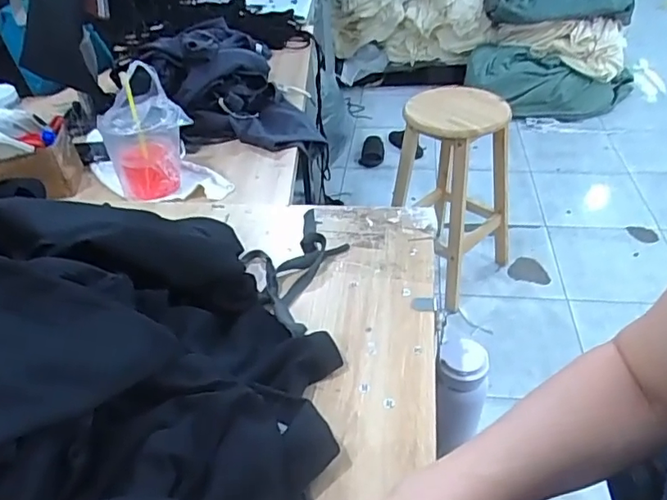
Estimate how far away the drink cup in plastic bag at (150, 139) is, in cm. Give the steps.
Endpoints: (129, 64), (178, 189)
True size ≈ 23.2 cm
Size in the image = sqrt((178 - 129)^2 + (189 - 64)^2) = 134 px
Focal length ≈ 560 px
Depth = focal length * true size / size in the image = 560 * 23.2 / 134 = 97.0 cm
